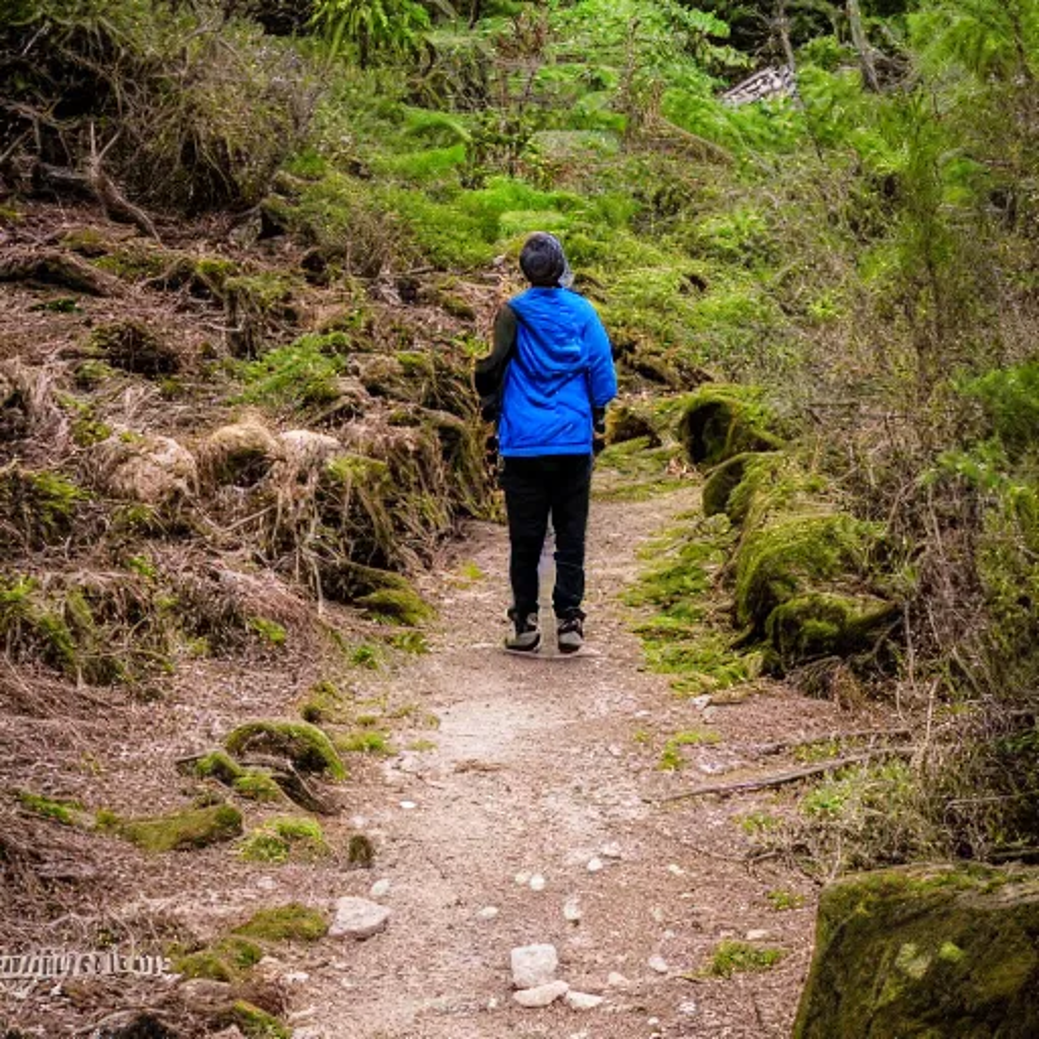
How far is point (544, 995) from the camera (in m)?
4.504
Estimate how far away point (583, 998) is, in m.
4.473
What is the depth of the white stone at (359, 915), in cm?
495.3
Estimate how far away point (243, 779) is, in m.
5.883
